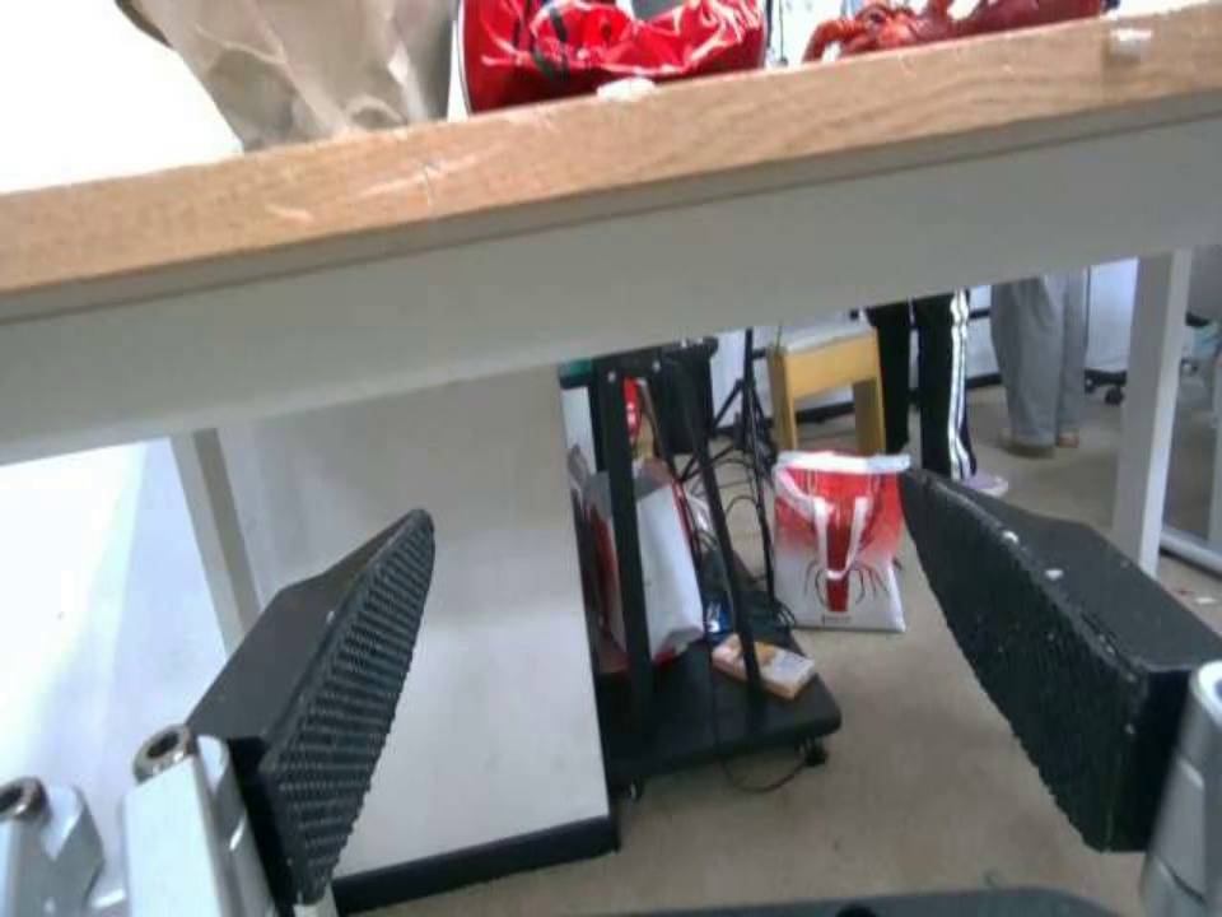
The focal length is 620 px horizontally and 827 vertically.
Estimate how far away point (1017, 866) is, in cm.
86.6
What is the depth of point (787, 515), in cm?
142.1
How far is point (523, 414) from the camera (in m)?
0.860
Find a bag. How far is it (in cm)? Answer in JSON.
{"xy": [838, 513], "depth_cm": 136.3}
